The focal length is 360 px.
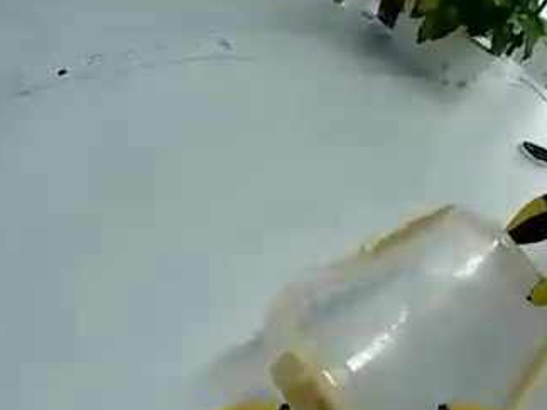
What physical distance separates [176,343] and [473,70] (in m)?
0.615

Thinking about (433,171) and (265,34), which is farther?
(265,34)

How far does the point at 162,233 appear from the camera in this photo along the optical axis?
22.7cm

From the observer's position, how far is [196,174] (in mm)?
270

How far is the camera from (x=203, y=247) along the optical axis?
0.750ft

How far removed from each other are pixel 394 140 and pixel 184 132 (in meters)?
0.231

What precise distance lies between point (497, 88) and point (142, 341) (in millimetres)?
978

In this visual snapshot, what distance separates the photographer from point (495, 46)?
49.8 centimetres

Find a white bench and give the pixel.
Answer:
(51, 211)

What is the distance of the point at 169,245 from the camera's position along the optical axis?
222mm

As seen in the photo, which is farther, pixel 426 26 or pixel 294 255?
pixel 426 26

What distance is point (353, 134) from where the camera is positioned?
1.214 feet

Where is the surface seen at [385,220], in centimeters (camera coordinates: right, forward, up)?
(9.5, 29.2, -1.2)

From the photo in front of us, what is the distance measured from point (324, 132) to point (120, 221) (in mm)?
218

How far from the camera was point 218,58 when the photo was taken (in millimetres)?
404

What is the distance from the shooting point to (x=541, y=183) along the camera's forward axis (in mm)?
471

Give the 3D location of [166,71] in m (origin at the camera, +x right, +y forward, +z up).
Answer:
(-0.122, 0.358, 0.142)

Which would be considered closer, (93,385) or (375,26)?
(93,385)
